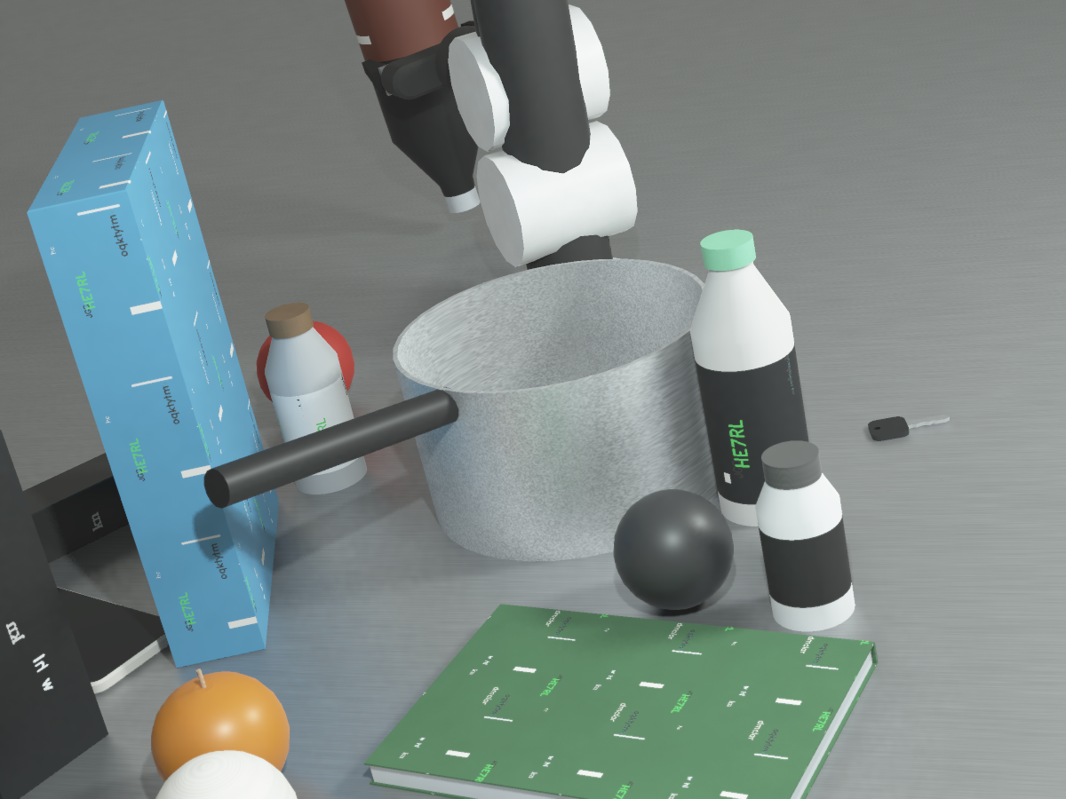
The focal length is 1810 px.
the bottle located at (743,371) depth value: 40.6 inches
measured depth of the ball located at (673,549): 38.1 inches
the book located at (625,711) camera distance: 35.6 inches
